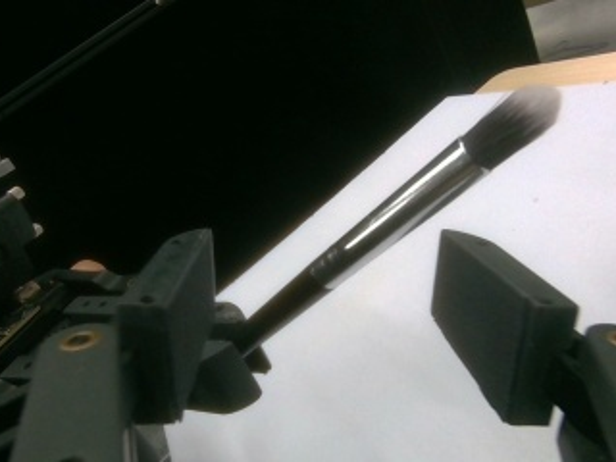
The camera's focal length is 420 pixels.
the brush @ (380, 226) depth from viewpoint (millimetres): 83
the spot at (120, 385) depth from viewpoint (millimetres): 57
the spot at (322, 393) depth from viewpoint (millimetres): 284
the spot at (193, 343) depth from viewpoint (millimetres): 81
the spot at (576, 285) depth from viewpoint (millimetres): 250
the spot at (368, 120) depth from viewpoint (millimetres): 1191
